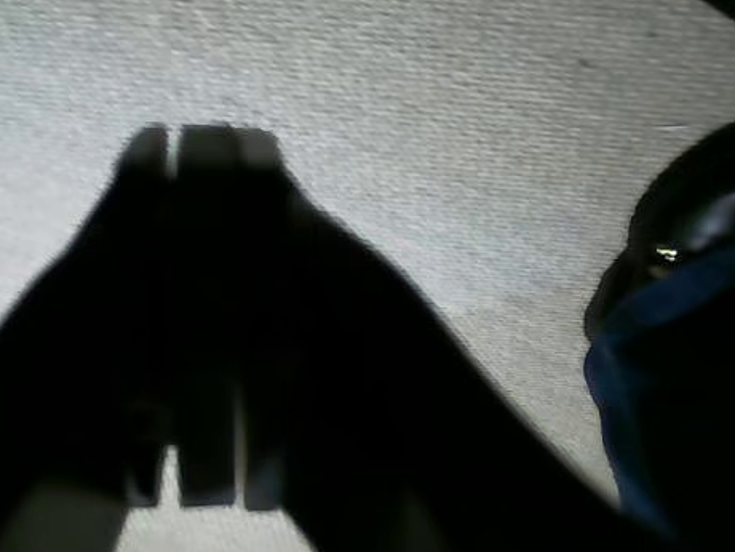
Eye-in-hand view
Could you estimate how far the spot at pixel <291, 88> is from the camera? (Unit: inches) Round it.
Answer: 27
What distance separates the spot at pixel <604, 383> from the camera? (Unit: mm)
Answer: 835
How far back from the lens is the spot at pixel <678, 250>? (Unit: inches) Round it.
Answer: 29
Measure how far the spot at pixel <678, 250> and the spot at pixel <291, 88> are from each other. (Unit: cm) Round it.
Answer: 33
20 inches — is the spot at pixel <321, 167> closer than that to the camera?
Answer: no
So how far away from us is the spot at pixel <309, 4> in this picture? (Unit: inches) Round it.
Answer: 25
